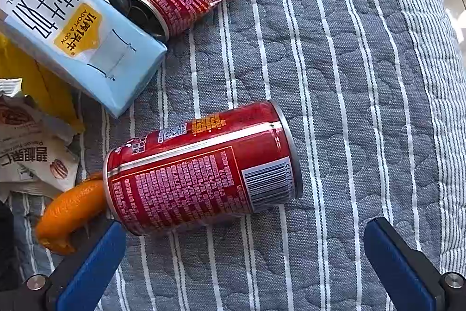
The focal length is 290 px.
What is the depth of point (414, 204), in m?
0.152
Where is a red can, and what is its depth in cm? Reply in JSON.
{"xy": [214, 168], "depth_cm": 11.6}
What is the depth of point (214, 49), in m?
0.170
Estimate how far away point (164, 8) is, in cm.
13.6
